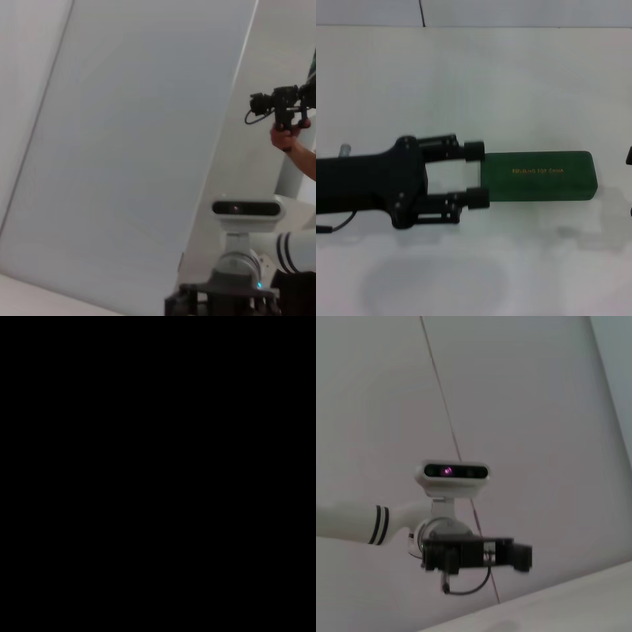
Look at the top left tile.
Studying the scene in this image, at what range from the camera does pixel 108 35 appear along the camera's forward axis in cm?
85.7

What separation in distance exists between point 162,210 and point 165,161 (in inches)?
4.07

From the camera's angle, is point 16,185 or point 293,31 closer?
point 16,185

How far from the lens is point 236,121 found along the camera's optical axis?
1552 mm

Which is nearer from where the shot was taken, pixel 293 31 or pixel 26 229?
pixel 26 229

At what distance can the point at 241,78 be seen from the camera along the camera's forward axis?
1.571 metres

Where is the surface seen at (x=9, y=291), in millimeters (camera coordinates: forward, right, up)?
(754, -277, -250)

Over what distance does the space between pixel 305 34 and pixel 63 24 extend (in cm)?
104.3

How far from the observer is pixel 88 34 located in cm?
86.0

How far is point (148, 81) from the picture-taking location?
2.783ft

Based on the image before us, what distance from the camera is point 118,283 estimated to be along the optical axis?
839mm

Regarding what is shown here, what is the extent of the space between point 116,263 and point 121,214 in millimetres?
101

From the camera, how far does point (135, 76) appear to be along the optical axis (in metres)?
0.850

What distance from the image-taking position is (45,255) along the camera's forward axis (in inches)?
33.44

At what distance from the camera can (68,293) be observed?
0.835 m

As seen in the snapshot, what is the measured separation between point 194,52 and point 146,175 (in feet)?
0.911

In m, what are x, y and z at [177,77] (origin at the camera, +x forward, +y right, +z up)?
(0.844, 0.041, 0.170)

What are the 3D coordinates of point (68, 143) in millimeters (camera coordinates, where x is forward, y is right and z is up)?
(857, -192, 30)

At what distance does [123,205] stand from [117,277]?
14.9 centimetres

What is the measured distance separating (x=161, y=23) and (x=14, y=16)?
11.87 inches
